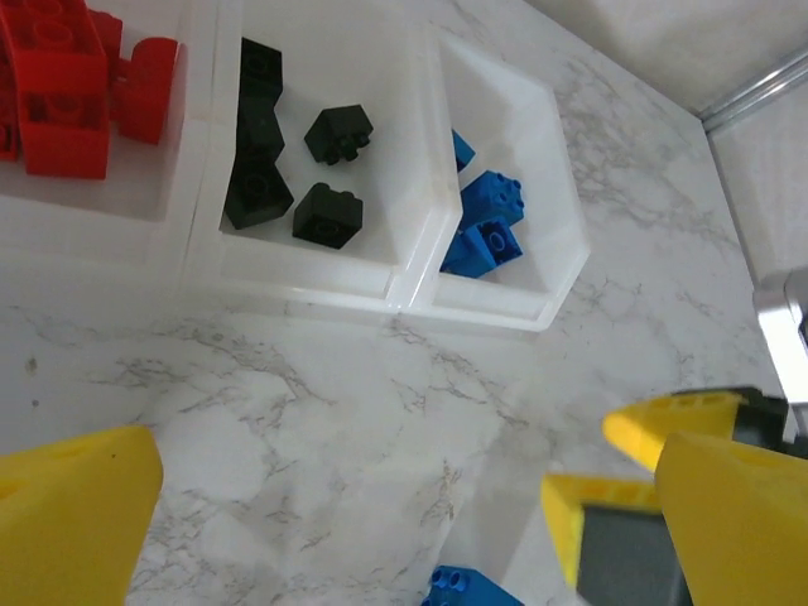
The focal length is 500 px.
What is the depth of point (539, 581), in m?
0.309
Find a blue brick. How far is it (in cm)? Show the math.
Pixel: (486, 245)
Edge pixels: (466, 230), (487, 271)
Apparent size = √((487 − 466)² + (271 − 230)²) = 46 px
Actual size ≈ 3.1 cm
Depth = focal length × actual size / apparent size = 500 × 3.1 / 46 = 33.7 cm
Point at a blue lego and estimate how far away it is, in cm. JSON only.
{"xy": [493, 196], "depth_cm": 35.5}
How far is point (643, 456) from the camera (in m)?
0.249
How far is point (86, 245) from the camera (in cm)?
20.0
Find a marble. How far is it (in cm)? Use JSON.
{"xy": [346, 453], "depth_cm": 27.1}
